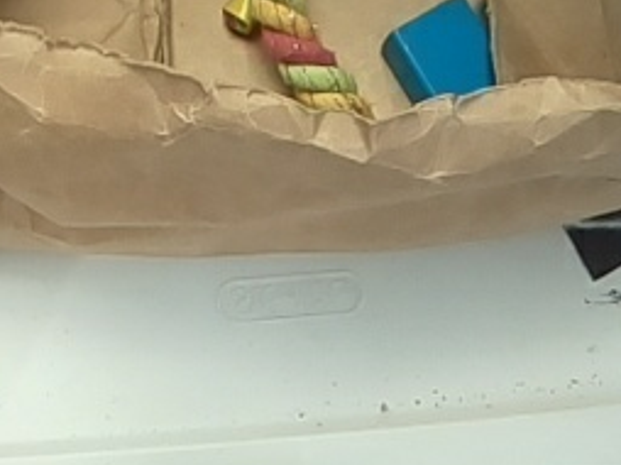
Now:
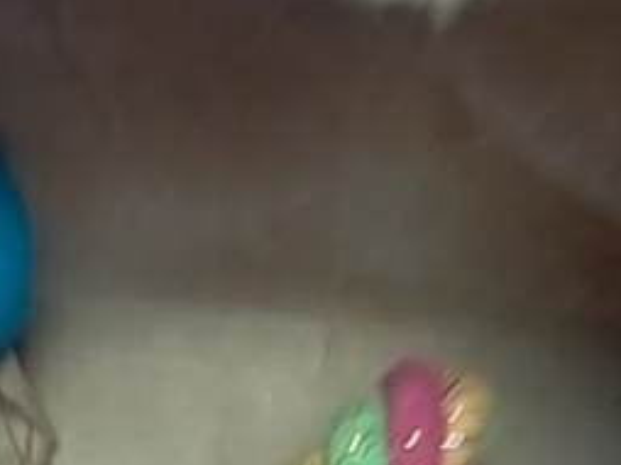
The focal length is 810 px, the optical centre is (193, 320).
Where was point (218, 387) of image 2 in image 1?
out of view
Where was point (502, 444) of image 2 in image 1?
out of view
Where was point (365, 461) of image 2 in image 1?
out of view
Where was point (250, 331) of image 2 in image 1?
out of view
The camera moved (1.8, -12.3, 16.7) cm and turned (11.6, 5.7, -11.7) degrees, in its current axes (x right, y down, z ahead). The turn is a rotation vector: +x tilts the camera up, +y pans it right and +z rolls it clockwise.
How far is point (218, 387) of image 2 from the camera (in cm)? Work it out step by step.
In image 1: out of view, so can't triangulate
Depth ≈ 14.2 cm
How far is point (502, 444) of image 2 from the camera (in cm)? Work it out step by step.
In image 1: out of view, so can't triangulate
Depth ≈ 14.4 cm
